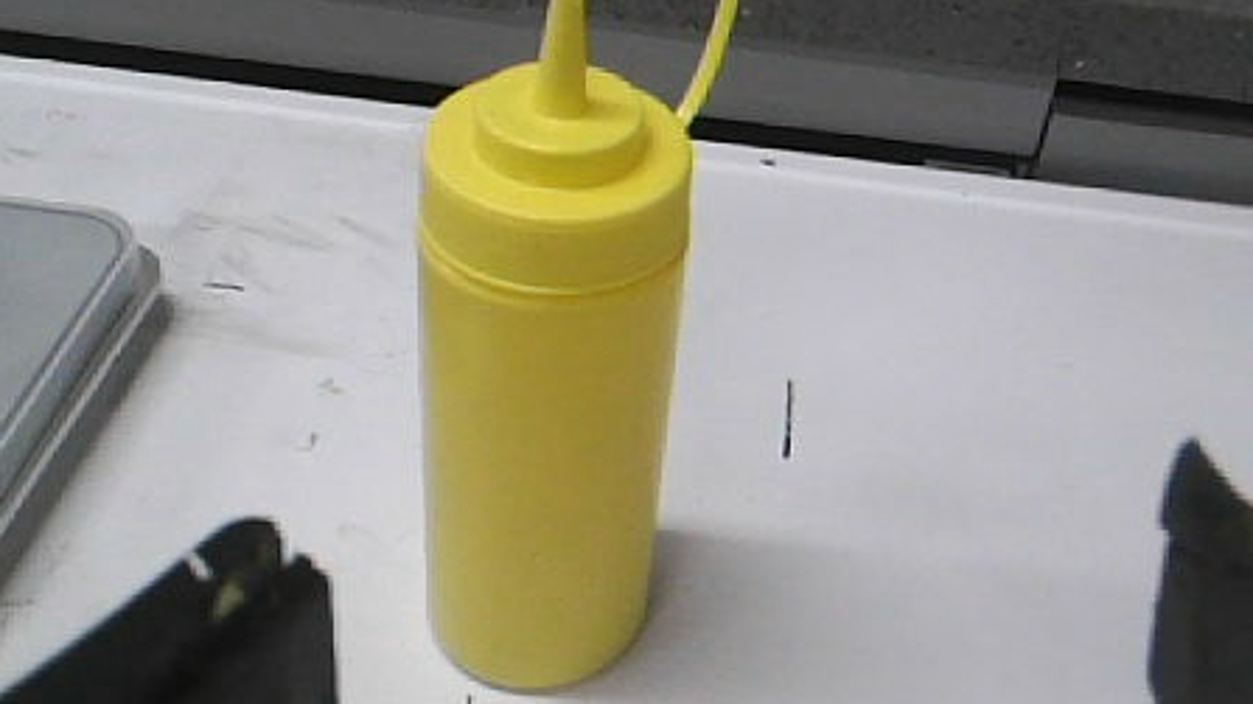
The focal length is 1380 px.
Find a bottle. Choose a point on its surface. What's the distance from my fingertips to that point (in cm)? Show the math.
Where the fingertips would meet: pixel (741, 608), depth ≈ 11.7 cm
Bottle: pixel (556, 164), depth ≈ 28.8 cm
Forward = object depth − fingertip depth = 28.8 − 11.7 = 17.1 cm
Right of the fingertips ≈ -3.4 cm
Down from the fingertips ≈ -4.5 cm
Total distance = √(forward² + right² + down²) = √(17.1² + (-3.4)² + (-4.5)²) = 18.0 cm
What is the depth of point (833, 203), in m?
0.578
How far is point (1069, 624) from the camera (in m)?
0.419
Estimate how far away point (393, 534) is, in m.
0.419
